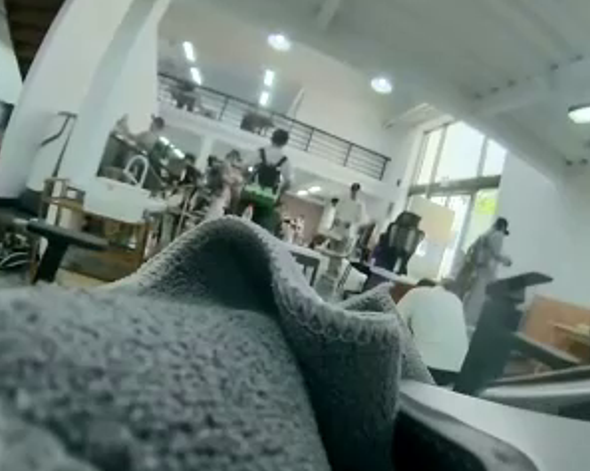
Nearer to camera: the surface at <372, 54>, or the surface at <565, 269>? Use a full sentence.
From the camera's viewpoint, the closer of the surface at <372, 54> and the surface at <565, 269> is the surface at <372, 54>.
Less than 0.2 m between the lens and the surface at <495, 303>?
no
For this image, determine the depth of the surface at <70, 78>. Use a full sentence.
The distance between the lens and the surface at <70, 78> is 2.54 m.
is the surface at <547, 320> more distant from the lens than the surface at <507, 289>
yes
I want to know how far the surface at <84, 82> is from the camera. Use a full sentence.
The distance between the lens and the surface at <84, 82> is 2.74 m.
I need the actual distance from the surface at <84, 82> to the surface at <565, 269>, not the on-screen one. Use a full sentence.
distance from the surface at <84, 82> to the surface at <565, 269> is roughly 6.26 m
